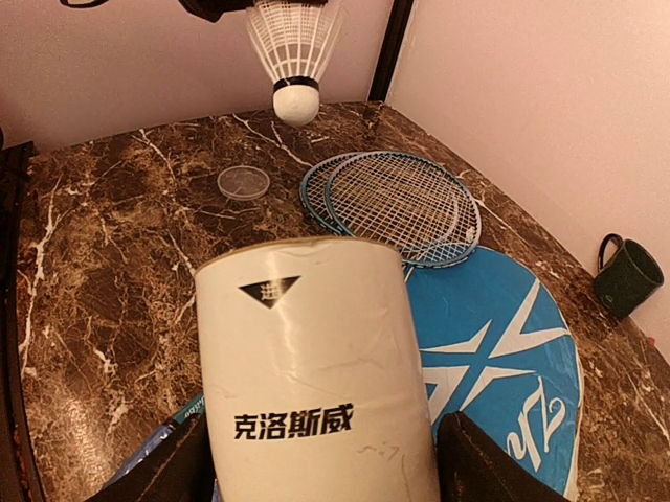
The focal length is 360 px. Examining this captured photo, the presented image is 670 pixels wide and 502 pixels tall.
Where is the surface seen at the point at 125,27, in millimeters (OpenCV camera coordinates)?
(-304, -341, 412)

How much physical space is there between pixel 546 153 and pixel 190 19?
0.62 meters

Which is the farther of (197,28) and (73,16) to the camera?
(197,28)

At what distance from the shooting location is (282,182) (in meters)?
0.46

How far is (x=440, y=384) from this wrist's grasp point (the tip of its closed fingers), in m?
0.21

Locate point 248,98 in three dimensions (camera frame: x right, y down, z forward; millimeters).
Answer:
(-146, -292, 631)

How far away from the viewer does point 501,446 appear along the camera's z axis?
0.24 meters

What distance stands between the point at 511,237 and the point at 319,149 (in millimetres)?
320

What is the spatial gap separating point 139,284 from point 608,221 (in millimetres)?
641

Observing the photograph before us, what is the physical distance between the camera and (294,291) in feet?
0.24

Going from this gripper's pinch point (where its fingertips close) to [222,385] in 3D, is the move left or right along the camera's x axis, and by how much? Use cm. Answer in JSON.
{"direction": "left", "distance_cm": 2.3}

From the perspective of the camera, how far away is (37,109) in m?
0.41

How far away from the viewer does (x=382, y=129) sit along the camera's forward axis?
2.095ft

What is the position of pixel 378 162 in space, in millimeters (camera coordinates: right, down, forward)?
(81, -135, 528)

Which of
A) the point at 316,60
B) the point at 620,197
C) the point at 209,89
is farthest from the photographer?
the point at 209,89

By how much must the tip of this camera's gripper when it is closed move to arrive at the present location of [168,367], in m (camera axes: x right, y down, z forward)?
(-0.127, 0.041, 0.166)

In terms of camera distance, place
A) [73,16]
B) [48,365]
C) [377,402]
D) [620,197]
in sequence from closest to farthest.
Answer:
[377,402]
[48,365]
[73,16]
[620,197]

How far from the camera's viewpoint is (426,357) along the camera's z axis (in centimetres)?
29.6

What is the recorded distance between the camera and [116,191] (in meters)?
0.39

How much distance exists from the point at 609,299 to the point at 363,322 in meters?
0.52

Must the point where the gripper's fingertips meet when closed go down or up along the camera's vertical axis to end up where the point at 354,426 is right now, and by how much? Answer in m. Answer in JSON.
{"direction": "up", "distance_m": 0.017}

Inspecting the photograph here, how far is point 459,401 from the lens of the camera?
26.6cm

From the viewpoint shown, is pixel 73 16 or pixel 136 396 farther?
pixel 73 16

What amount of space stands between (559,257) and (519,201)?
14.3 cm

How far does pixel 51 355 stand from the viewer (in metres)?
0.24

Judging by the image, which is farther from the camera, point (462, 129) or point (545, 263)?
point (462, 129)
